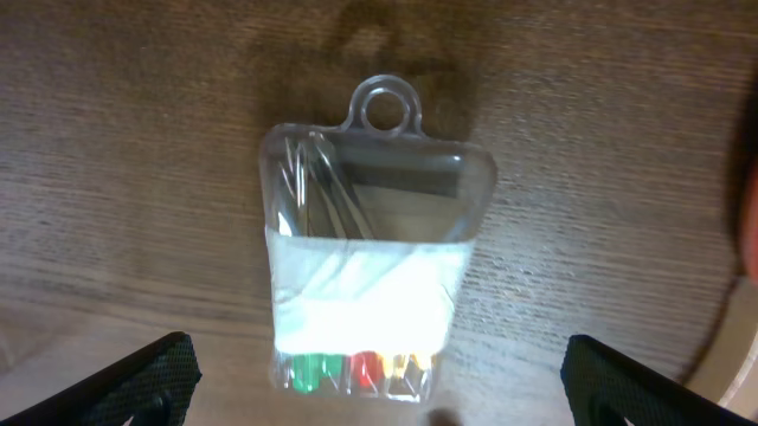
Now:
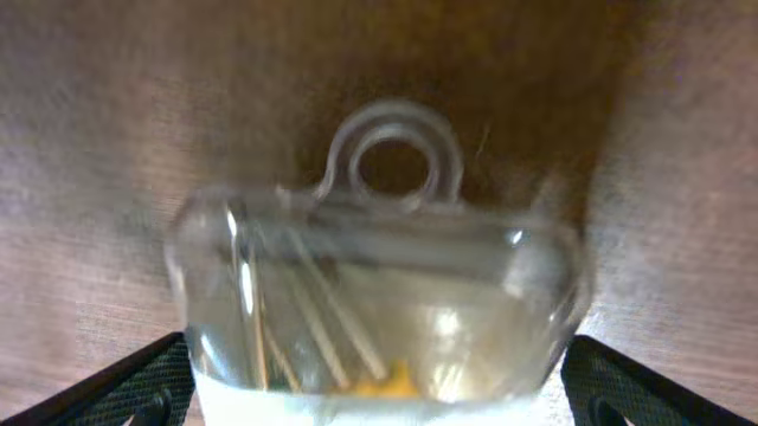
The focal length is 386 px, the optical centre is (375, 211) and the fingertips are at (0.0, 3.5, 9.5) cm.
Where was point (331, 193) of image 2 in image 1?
[349, 127]
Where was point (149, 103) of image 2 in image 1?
[233, 82]
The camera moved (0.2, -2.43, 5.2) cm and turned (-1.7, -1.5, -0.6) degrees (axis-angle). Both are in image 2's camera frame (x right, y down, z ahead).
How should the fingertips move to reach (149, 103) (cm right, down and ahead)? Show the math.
Match in image 1: (233, 82)
Lens distortion: small
With the camera's turn undone = (233, 82) rotated by (1.7, 1.5, 0.6) degrees = (244, 69)
Disparity in x = 244 - 149 = 95 px
Pixels from centre = 244 - 375 = -131 px
Depth = (focal length * move right - pixels from centre * move ahead) / disparity = (386 * 0.2 - (-131) * 5.2) / 95 = (77.2 - (-681.2)) / 95 = 758.4 / 95 = 8.0 cm
Right of the camera = (x - centre x) * depth / focal length = (149 - 375) * 8.0 / 386 = -4.7 cm
Down from the camera = (y - centre y) * depth / focal length = (103 - 211) * 8.0 / 386 = -2.2 cm
Offset = (right, down, depth) - fingertips = (-4.7, -2.2, 8.0) - (0.0, 3.5, 9.5) = (-4.7, -5.7, -1.5) cm
Between the fingers? no
